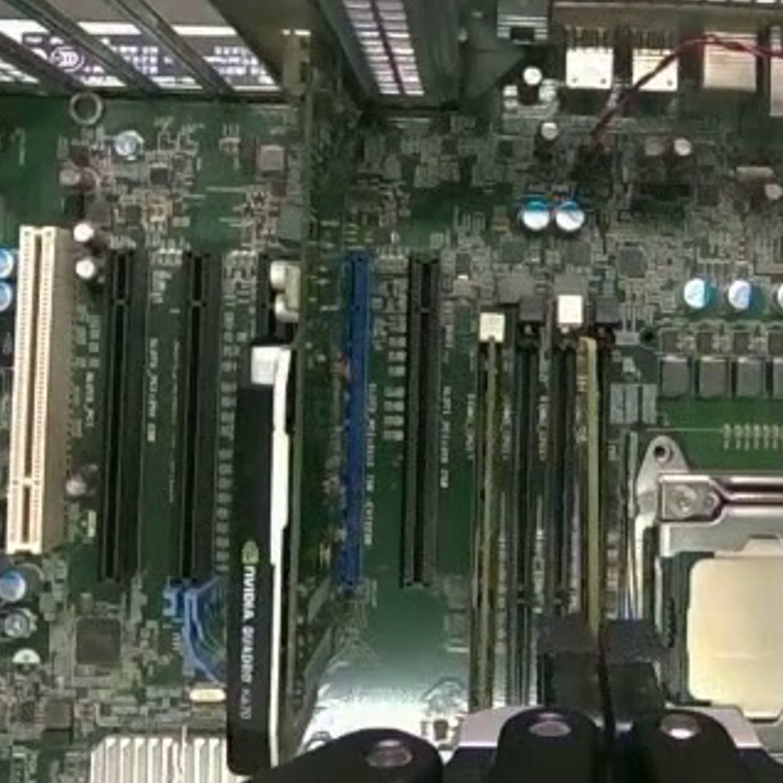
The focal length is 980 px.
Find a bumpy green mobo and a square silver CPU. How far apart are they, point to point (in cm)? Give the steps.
Bumpy green mobo: pixel (488, 173), depth ≈ 27.6 cm
Square silver CPU: pixel (764, 631), depth ≈ 26.6 cm
Difference in the image plane ≈ 14.7 cm
Depth difference = 27.6 − 26.6 = 1.0 cm
Straight-line distance = √(difference in the image plane² + depth difference²) = √(14.7² + 1.0²) = 14.7 cm
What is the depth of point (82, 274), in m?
0.257
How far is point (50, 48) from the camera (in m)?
0.229
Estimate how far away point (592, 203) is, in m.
0.277
